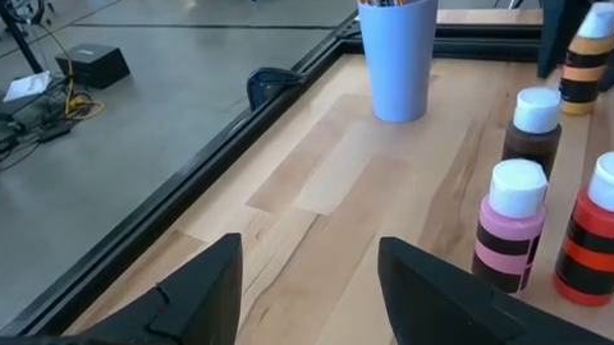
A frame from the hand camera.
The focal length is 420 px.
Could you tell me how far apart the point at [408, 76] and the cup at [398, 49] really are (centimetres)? 3.3 centimetres
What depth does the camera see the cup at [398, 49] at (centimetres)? 41.0 centimetres
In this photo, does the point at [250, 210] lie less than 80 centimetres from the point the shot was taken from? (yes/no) yes
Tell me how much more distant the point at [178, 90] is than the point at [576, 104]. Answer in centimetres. 223.7 centimetres
